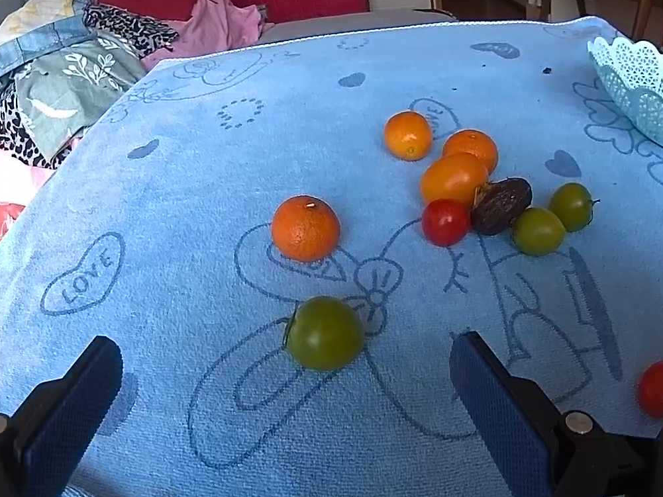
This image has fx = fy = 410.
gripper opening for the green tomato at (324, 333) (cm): 3.3
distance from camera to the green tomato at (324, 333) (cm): 16.7
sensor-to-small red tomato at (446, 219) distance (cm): 21.5
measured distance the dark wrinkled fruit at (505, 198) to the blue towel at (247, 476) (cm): 19.0
